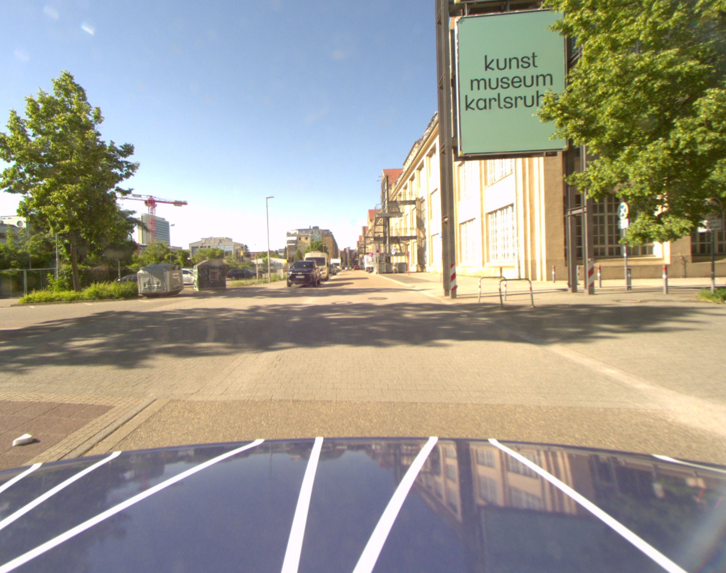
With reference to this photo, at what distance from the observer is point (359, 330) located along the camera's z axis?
8.30 meters

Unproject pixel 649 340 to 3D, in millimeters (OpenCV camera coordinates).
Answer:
(5320, 989, 7240)

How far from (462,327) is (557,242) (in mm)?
13348

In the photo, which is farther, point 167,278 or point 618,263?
point 618,263

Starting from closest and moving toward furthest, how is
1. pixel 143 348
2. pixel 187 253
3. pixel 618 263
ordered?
pixel 143 348 < pixel 618 263 < pixel 187 253

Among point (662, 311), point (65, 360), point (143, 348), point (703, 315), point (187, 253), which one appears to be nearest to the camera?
point (65, 360)

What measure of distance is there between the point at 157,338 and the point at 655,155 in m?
11.4

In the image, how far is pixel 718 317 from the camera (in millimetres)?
9199

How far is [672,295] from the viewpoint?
13.5 metres

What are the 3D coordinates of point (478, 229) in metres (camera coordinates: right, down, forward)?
(8.33, -4.35, 26.40)

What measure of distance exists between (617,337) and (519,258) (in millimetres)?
13480

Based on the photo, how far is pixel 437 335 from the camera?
25.8 ft

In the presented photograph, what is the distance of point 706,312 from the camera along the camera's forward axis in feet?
32.3

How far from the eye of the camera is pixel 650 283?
19.2 m

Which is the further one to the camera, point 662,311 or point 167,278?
point 167,278

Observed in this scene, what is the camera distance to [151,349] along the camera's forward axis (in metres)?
6.12

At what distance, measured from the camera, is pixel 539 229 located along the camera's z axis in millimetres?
19459

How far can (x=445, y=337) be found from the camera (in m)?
7.70

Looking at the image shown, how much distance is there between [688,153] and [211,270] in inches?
757

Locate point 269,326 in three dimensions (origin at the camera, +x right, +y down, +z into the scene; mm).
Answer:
(-2465, 1041, 8519)

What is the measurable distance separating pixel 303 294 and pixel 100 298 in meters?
9.60

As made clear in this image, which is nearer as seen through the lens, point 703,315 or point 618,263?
point 703,315

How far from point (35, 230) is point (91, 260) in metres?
7.12
